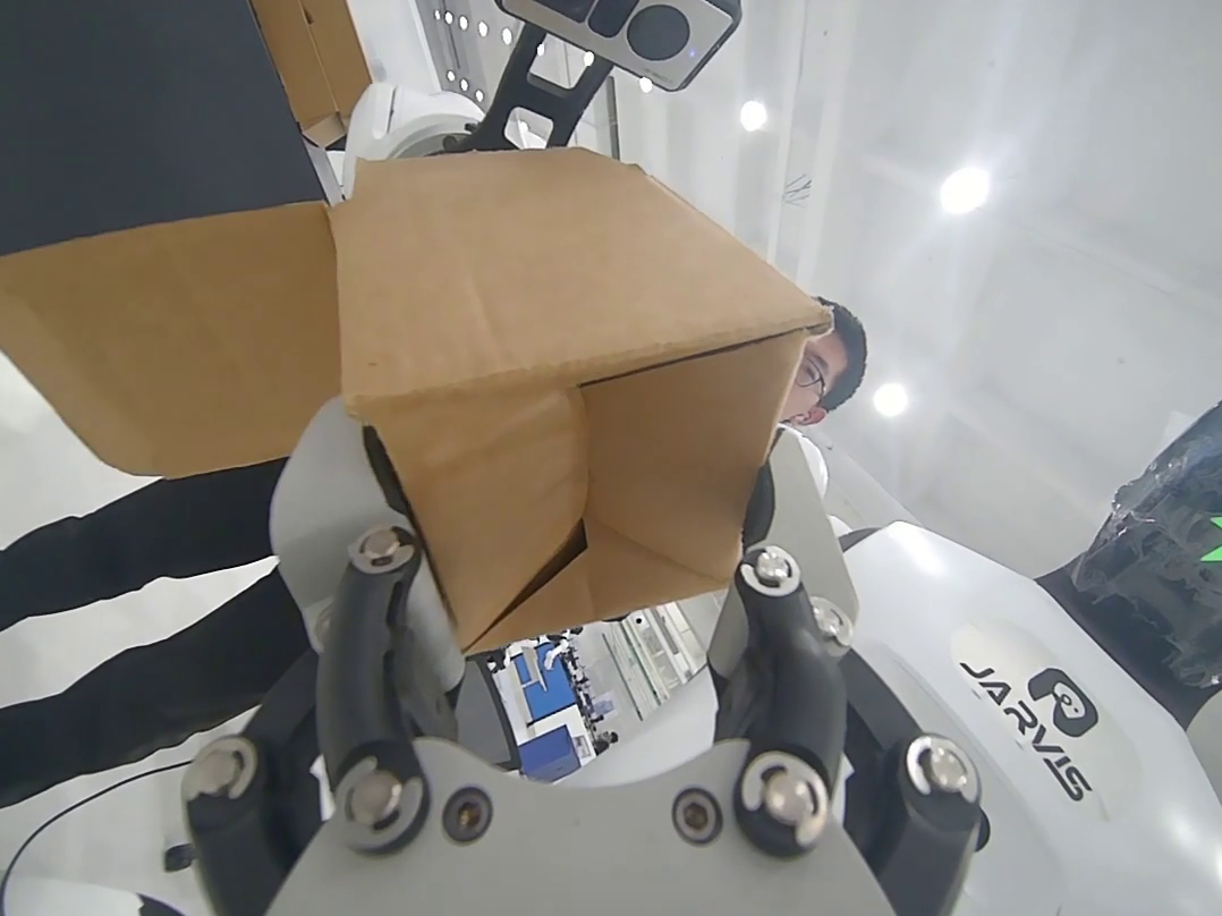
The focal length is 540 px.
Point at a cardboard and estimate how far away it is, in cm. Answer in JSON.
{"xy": [303, 15], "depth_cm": 75.9}
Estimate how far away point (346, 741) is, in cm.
6.6
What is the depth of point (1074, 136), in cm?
264.8
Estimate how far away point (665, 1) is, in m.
0.14
